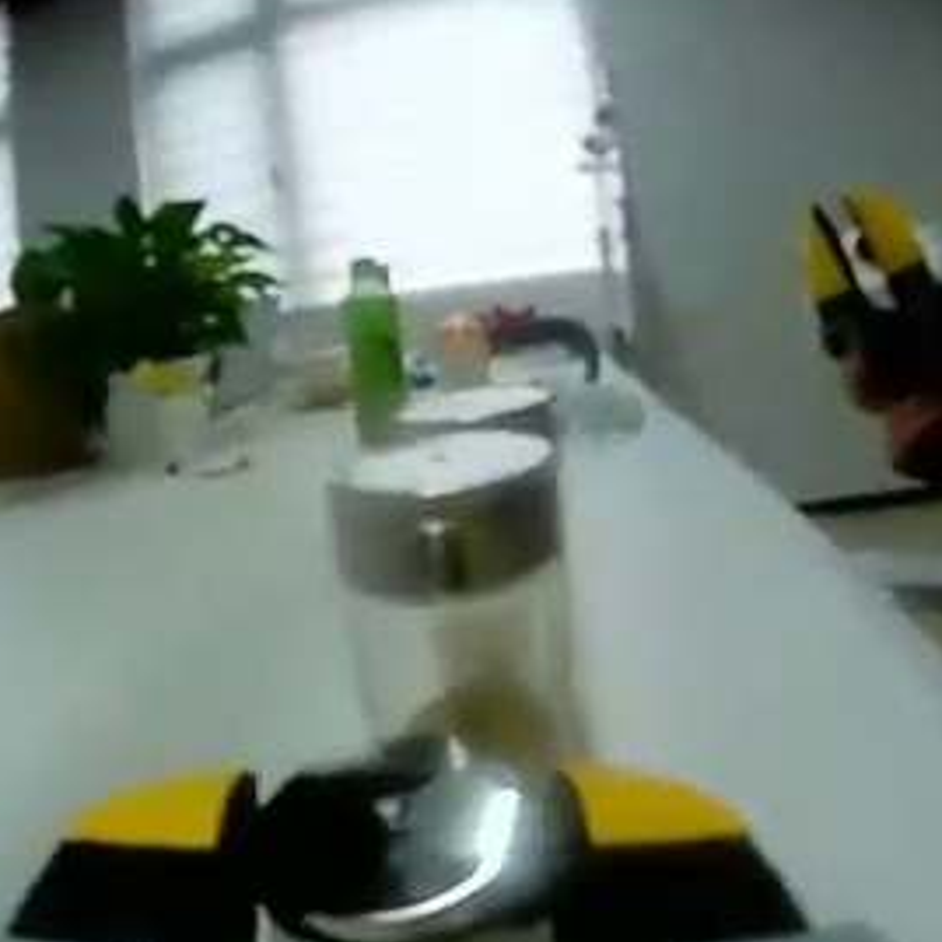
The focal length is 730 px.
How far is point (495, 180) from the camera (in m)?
2.363
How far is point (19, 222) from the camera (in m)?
2.778
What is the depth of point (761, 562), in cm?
36.9
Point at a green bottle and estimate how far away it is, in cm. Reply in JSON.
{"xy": [369, 313], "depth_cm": 81.2}
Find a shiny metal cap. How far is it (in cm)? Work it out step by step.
Position in the image: (439, 516)
Opposite edges: (333, 532), (558, 500)
Size in pixels = √((558 − 333)² + (532 − 500)²) = 227 px
Actual size ≈ 5.1 cm
Distance from the camera = focal length × actual size ÷ size in pixels = 730 × 5.1 ÷ 227 = 16.4 cm
